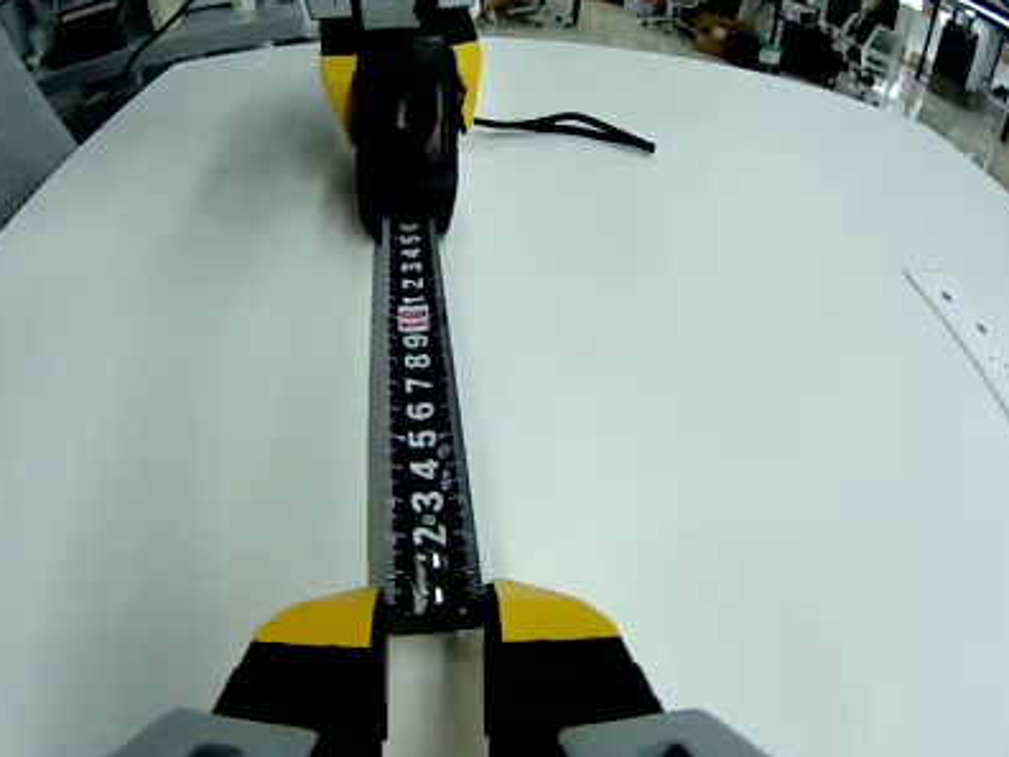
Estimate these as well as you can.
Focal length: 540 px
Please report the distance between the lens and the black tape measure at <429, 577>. 11.8 centimeters.
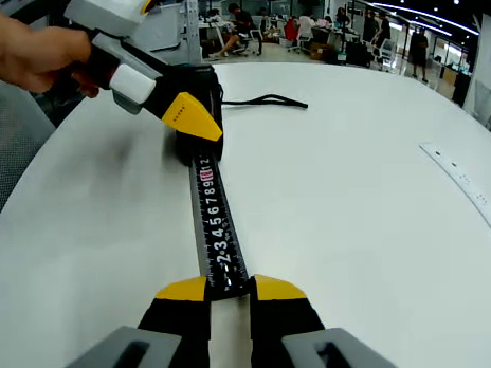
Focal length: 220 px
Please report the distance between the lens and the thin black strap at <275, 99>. 33.9 centimeters.
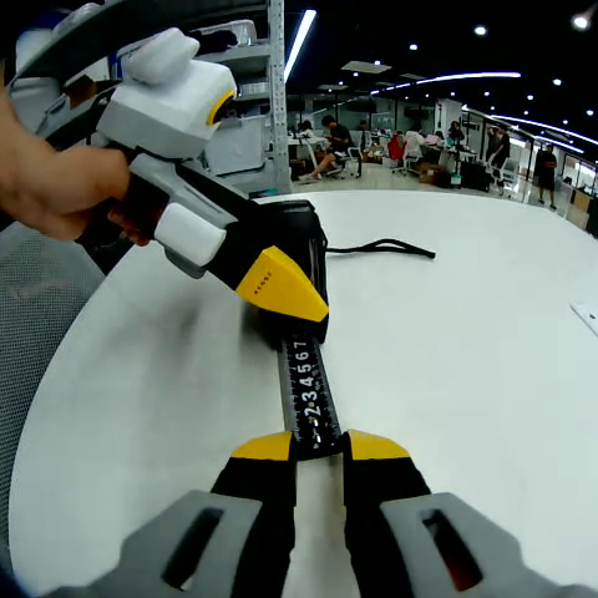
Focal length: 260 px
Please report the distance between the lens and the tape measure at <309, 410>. 12.4 centimeters.
